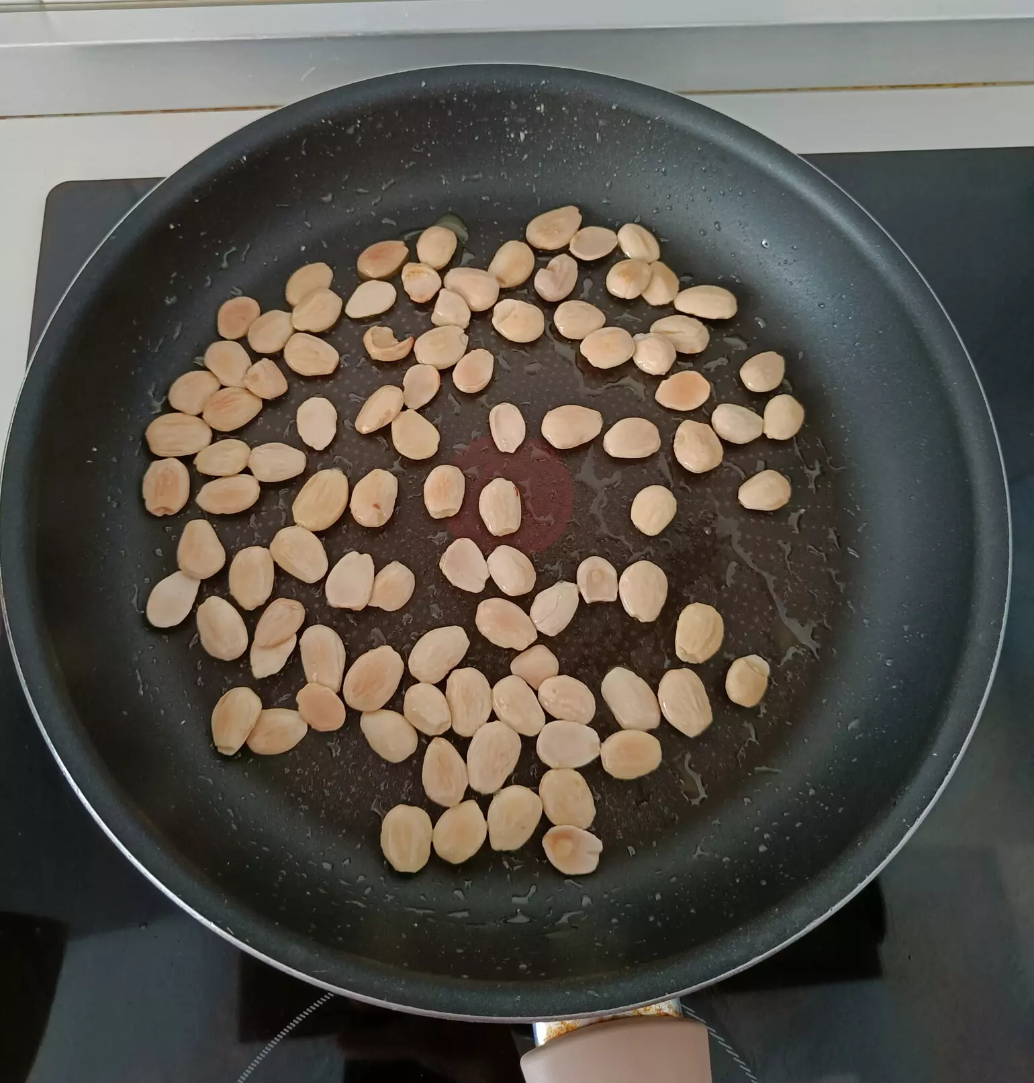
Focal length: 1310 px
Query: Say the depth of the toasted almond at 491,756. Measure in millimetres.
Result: ~369 millimetres
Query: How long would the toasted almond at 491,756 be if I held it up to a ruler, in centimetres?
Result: ~2.1 centimetres
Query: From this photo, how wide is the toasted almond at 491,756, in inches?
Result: ~0.6 inches
